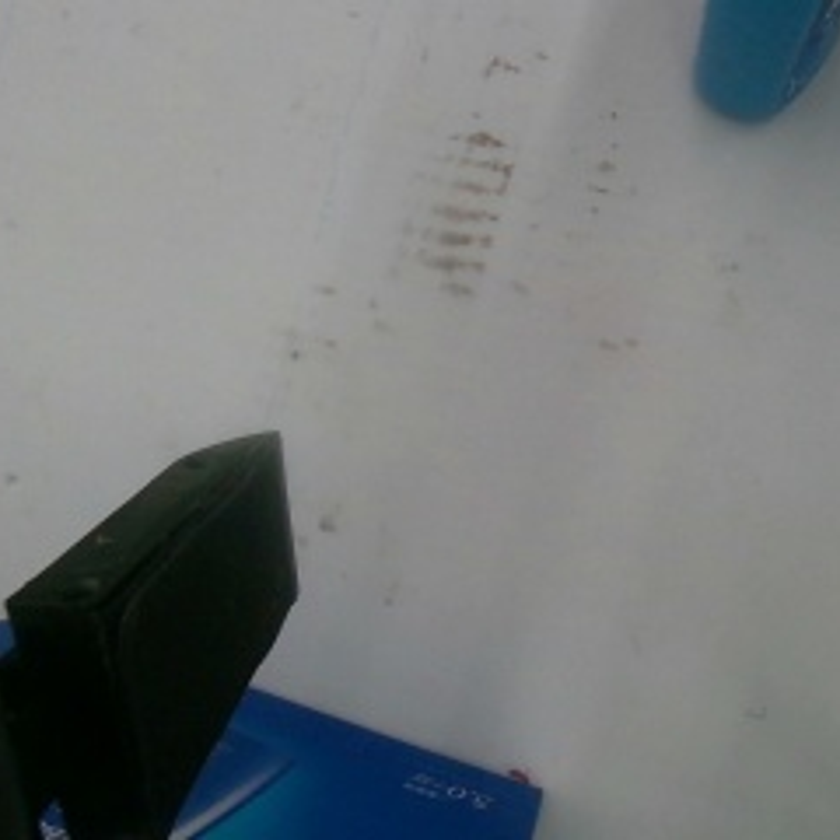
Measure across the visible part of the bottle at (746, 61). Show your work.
True size: about 4.8 cm
Endpoints: (698, 61), (824, 61)
Apparent size = 824 - 698 = 126 px
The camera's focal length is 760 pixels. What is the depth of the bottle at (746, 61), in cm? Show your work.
Distance = focal length * true size / apparent size = 760 * 4.8 / 126 = 29.0 cm
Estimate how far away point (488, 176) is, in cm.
33.0
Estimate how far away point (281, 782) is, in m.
0.269
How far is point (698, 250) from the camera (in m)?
0.318
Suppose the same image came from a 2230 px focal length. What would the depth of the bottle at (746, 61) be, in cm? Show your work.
Distance = focal length * true size / apparent size = 2230 * 4.8 / 126 = 85.0 cm
